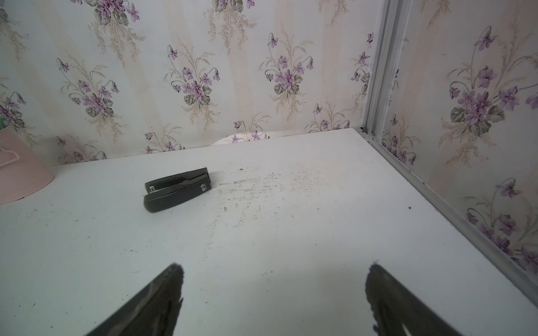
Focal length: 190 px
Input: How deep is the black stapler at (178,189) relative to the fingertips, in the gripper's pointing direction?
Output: 195 millimeters
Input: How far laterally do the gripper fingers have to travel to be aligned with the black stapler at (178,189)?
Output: left: 153 millimeters
